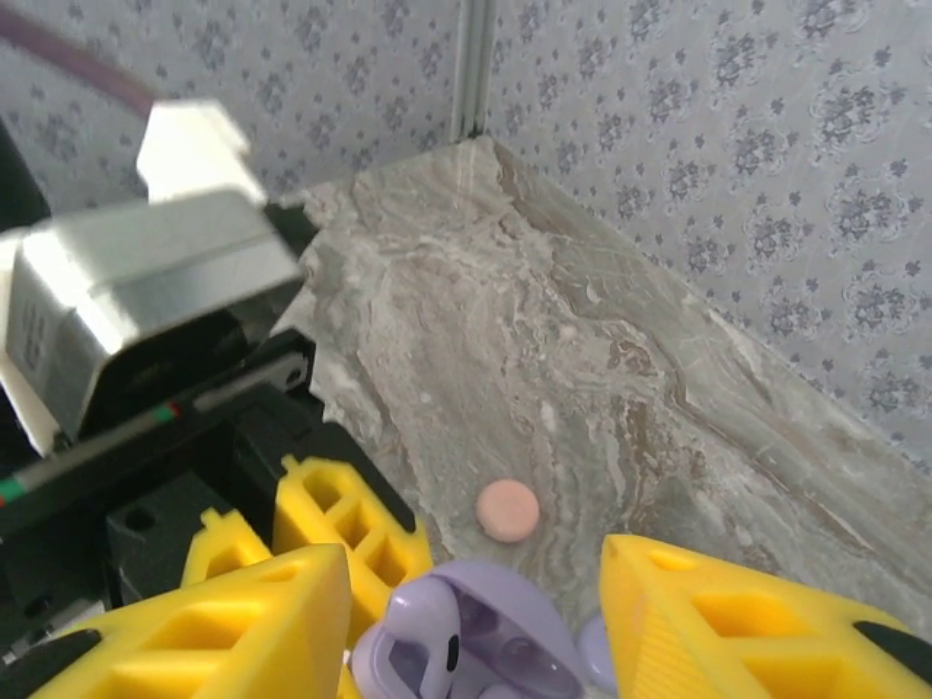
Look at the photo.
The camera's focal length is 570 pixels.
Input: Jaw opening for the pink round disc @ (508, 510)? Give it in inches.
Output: Approx. 1.9 inches
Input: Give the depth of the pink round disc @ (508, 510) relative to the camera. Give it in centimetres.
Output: Approx. 44.0 centimetres
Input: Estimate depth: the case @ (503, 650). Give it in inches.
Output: Approx. 5.2 inches
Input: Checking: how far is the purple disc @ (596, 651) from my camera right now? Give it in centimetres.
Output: Approx. 37.9 centimetres
